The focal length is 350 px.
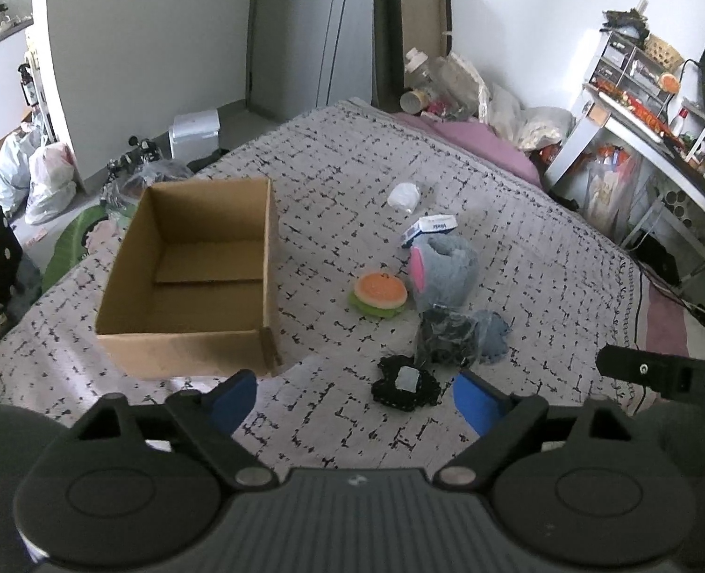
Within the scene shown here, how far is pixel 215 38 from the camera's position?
1.127 metres

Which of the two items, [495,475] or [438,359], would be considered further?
[438,359]

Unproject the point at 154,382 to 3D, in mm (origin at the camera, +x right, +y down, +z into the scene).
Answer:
(-199, 95, 301)

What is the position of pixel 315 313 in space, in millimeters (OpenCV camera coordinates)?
(-40, 30, 376)

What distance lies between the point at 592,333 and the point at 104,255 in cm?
67.3

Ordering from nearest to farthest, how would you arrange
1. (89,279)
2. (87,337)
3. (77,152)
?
1. (87,337)
2. (89,279)
3. (77,152)

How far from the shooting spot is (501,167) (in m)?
0.662

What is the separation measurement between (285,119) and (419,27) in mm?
886

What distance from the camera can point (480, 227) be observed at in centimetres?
49.9

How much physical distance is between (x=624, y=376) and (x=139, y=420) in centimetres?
22.9

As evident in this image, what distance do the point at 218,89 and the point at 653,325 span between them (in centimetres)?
176.0

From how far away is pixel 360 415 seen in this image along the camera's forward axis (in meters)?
0.306

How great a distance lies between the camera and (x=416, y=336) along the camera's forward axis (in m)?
0.348

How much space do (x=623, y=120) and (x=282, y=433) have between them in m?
0.743

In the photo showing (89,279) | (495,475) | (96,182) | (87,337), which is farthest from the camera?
(96,182)

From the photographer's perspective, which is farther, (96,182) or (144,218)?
(96,182)

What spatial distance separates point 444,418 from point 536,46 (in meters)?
1.048

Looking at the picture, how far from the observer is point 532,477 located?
54 millimetres

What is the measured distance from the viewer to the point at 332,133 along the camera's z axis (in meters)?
0.595

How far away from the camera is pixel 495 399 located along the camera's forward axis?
0.336ft

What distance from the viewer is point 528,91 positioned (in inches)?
33.58

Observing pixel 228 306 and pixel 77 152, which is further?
pixel 77 152

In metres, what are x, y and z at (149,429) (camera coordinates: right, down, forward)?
(-0.056, 0.039, 0.078)
